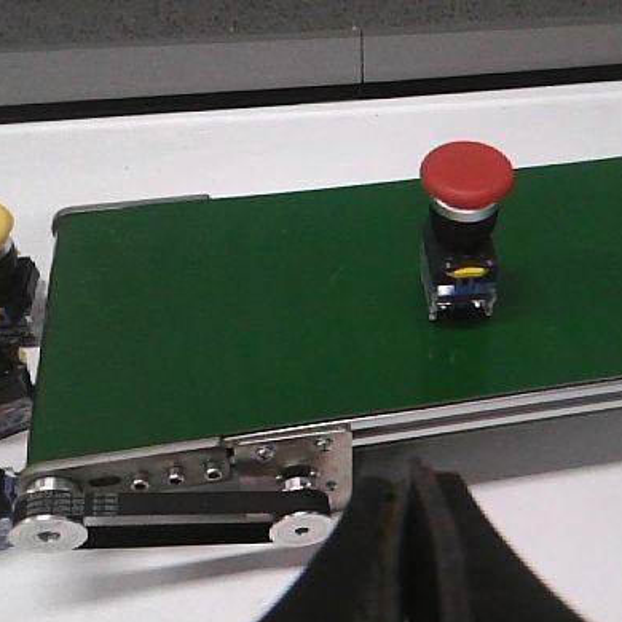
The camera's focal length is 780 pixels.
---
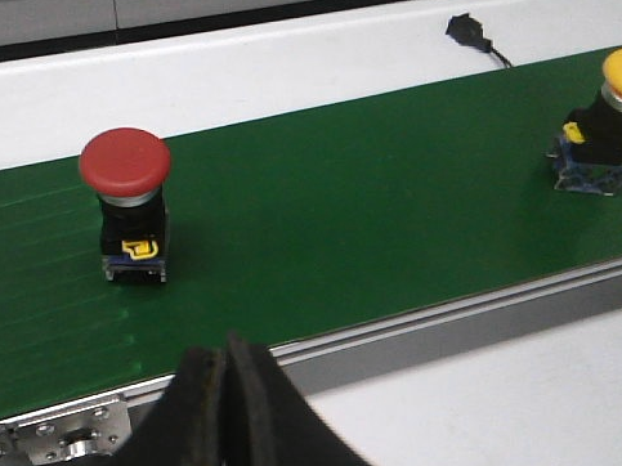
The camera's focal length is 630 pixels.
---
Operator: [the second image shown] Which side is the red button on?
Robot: left
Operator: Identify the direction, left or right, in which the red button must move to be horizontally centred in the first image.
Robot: left
